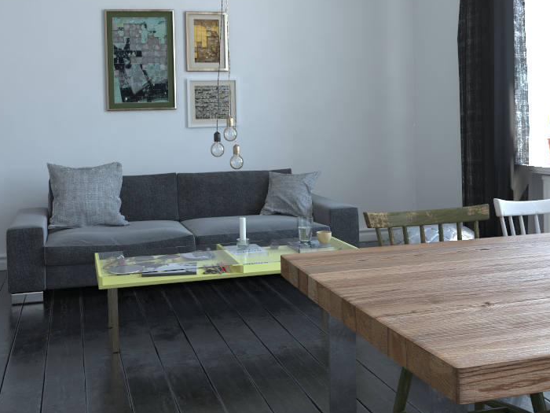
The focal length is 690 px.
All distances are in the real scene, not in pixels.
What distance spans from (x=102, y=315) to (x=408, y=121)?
11.2ft

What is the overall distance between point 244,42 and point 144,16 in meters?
0.86

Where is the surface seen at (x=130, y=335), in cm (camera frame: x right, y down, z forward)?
(-76, 67, 375)

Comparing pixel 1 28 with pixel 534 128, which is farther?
pixel 1 28

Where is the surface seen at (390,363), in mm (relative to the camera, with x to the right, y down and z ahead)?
(527, 713, 3254)

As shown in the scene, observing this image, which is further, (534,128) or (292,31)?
(292,31)

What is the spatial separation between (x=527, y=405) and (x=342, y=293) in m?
1.46

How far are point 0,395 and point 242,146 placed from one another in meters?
3.27

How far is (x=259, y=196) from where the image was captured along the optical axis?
5514mm

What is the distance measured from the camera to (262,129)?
5.91m

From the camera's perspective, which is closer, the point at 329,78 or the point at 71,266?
the point at 71,266

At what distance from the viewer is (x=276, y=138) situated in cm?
596

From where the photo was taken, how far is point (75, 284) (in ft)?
14.8

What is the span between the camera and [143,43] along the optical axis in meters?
5.55

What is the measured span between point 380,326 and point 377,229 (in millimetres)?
817

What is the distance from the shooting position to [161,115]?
5.66m

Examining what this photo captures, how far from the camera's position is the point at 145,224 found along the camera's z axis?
5.00 metres

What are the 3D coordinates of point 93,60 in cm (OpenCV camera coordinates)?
(-145, -116, 545)

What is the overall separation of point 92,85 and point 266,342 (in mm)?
2877

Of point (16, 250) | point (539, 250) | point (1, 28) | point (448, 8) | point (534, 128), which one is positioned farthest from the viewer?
point (448, 8)

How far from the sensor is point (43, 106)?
5395 millimetres

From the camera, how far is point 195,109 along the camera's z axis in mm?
5729

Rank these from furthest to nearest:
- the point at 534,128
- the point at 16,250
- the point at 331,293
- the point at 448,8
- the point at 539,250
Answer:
the point at 448,8 → the point at 534,128 → the point at 16,250 → the point at 539,250 → the point at 331,293
